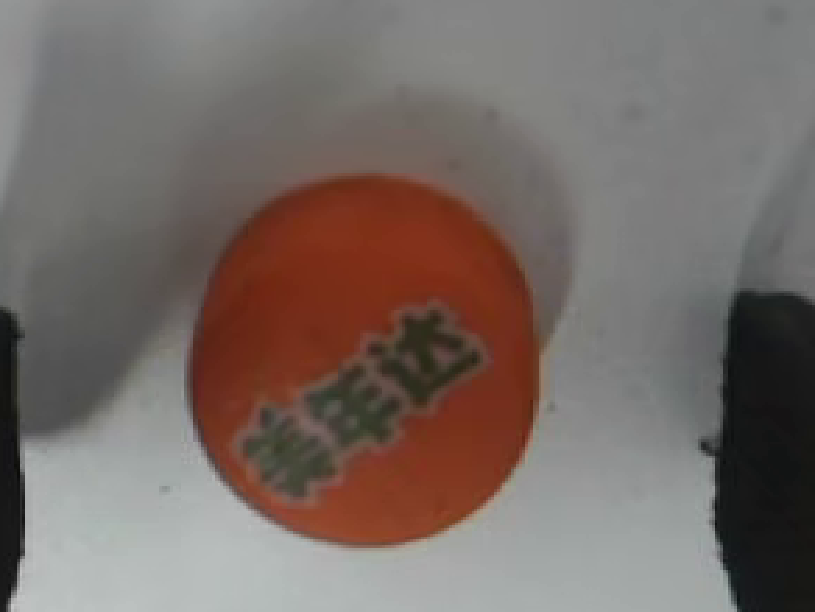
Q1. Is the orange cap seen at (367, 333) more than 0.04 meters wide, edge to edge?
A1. no

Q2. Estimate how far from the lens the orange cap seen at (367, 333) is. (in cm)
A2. 10.4

